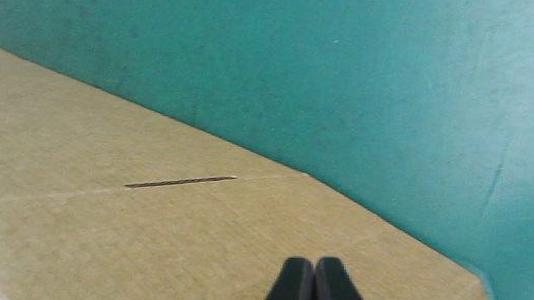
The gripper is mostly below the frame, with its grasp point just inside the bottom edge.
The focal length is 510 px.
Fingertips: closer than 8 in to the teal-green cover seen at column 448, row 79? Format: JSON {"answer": true}
